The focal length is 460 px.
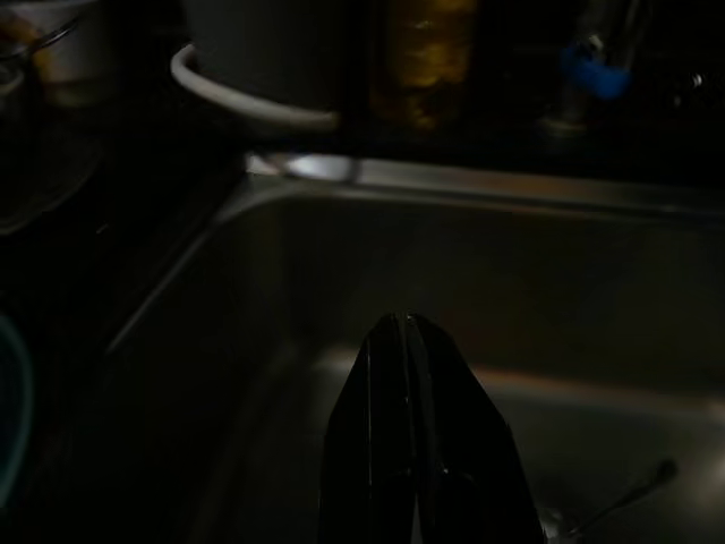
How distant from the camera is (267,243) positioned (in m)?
0.346

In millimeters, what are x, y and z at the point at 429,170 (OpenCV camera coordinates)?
(47, -65, 336)

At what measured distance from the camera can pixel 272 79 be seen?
1.082ft

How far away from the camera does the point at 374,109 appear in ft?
1.293

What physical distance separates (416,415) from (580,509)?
35.2 cm

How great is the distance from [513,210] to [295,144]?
0.566 ft

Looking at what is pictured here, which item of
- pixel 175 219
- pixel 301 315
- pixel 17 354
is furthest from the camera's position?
pixel 301 315

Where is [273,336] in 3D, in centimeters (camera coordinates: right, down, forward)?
(-8.1, 6.7, 39.8)

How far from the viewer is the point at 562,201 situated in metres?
0.322

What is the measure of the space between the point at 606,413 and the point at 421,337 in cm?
39.4

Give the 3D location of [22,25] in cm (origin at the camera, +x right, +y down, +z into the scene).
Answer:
(-26.6, -17.9, 35.0)

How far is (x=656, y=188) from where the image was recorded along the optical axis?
319mm

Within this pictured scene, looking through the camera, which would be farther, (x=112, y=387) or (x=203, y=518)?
(x=203, y=518)

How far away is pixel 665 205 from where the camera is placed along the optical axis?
0.317 m

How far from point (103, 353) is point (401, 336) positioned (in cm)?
17.0

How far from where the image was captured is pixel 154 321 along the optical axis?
0.239 meters

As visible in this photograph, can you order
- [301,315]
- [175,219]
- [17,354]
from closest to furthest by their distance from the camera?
[17,354]
[175,219]
[301,315]

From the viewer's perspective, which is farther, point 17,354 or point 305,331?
point 305,331

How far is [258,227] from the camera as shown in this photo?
33.5 centimetres

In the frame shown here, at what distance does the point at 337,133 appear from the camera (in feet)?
1.202

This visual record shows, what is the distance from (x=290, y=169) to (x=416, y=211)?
0.326 feet
